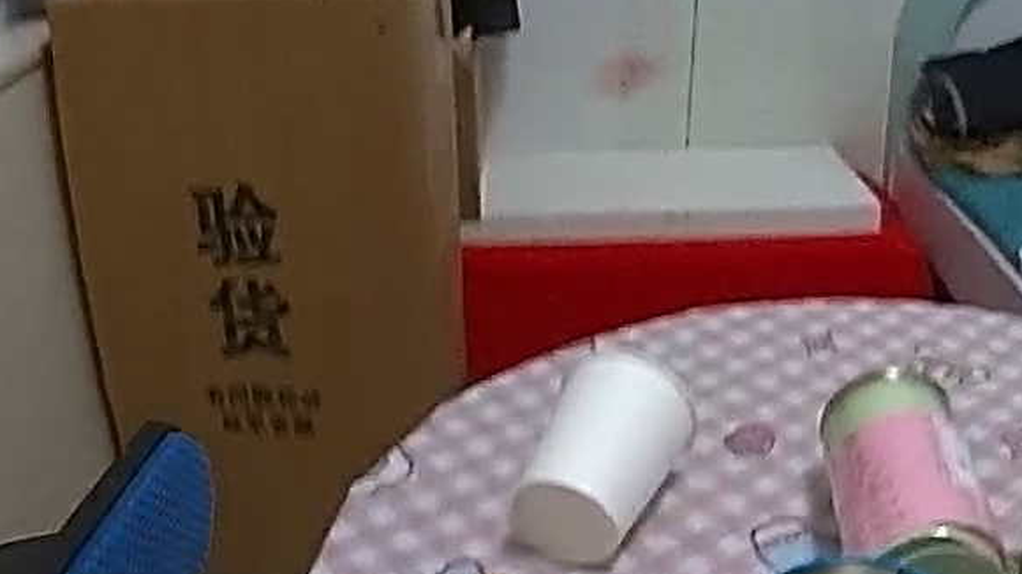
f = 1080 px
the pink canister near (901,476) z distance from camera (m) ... 0.432
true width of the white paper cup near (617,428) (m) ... 0.058
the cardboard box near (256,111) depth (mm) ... 1130
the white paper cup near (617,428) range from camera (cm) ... 48.5
